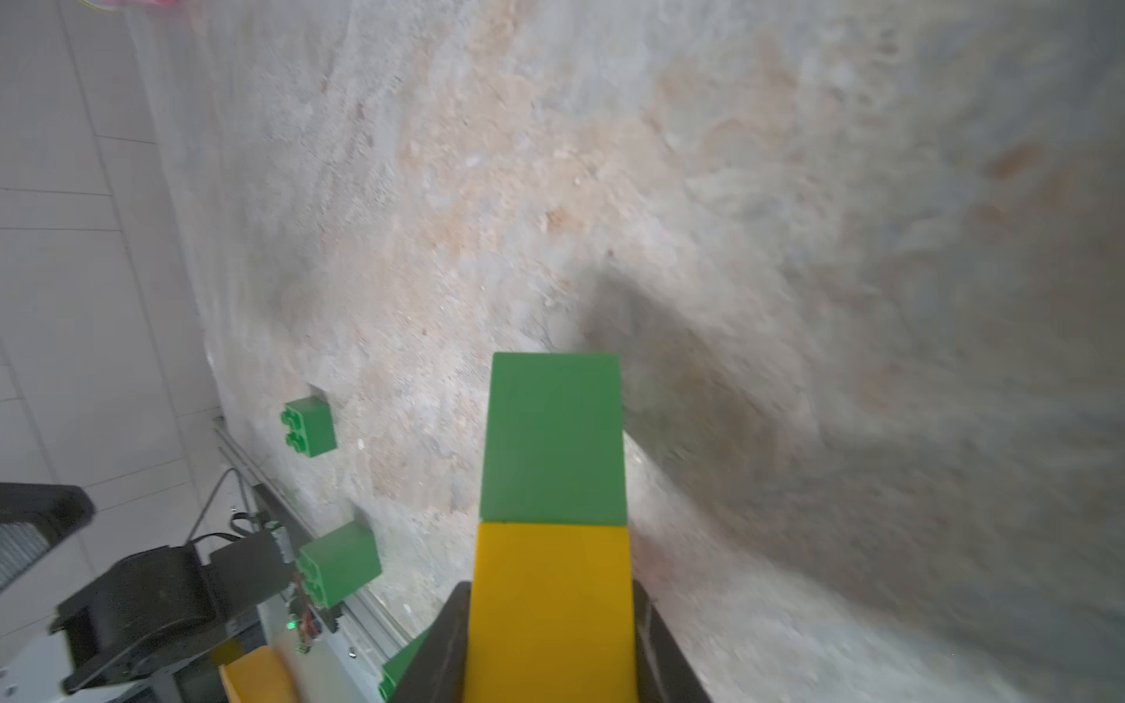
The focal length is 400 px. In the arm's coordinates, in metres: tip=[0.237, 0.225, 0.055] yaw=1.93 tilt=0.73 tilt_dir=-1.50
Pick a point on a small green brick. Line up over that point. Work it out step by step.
Small green brick: at (306, 416)
Where the gripper would land: (638, 509)
Error right in the image ≈ -0.239 m
Error up in the image ≈ -0.028 m, after correcting for the viewing angle (in raw pixels, the point is above the landing spot)
Image right, in the arm's axes = (cos(yaw), sin(yaw)) = (cos(1.93), sin(1.93)) = (-0.352, 0.936)
Image up, in the arm's axes = (-sin(yaw), cos(yaw)) = (-0.936, -0.352)
Move = error right × image right + error up × image up = -0.239 × (-0.352, 0.936) + (-0.028) × (-0.936, -0.352) = (0.110, -0.214) m
Goal = tip + move = (0.237, 0.225) + (0.110, -0.214) = (0.347, 0.011) m
Length of the move = √(0.110² + (-0.214)²) = 0.241 m
Already lined up (within 0.02 m)? 0.241 ≥ 0.02, so no
